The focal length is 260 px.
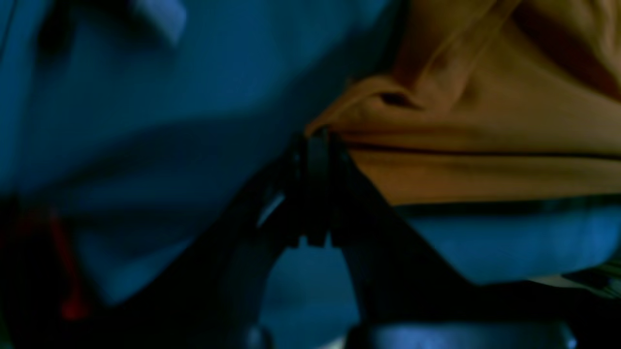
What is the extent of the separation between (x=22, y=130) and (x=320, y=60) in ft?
0.449

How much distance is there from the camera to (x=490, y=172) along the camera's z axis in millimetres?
193

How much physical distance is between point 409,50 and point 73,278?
0.685 ft

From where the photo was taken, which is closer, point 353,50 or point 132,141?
point 132,141

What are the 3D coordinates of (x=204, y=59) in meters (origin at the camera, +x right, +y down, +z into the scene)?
(-0.053, -0.057, 0.125)

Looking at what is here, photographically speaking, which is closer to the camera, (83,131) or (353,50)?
(83,131)

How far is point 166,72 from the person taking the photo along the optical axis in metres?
0.120

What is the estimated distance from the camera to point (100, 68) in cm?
11.1

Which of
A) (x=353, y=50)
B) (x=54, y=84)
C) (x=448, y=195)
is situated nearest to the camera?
(x=54, y=84)

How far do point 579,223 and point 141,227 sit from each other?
1.162 feet

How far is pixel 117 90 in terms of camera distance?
0.115 m

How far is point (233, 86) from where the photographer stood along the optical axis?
0.431ft

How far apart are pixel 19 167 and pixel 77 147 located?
2.2 centimetres

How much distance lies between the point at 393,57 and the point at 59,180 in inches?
7.13

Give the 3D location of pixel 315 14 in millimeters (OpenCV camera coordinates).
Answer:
(0, -88, 142)

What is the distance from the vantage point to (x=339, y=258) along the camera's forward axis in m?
0.162

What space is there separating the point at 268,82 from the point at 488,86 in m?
0.151

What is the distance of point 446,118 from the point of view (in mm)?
166

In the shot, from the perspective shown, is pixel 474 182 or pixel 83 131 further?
pixel 474 182

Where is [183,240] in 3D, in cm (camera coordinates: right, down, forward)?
(-6.5, 3.1, 13.0)

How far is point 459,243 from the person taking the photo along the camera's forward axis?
0.195m

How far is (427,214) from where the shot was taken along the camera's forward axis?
0.598 feet

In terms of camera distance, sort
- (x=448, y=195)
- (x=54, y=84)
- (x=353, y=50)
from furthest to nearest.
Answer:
(x=448, y=195) → (x=353, y=50) → (x=54, y=84)
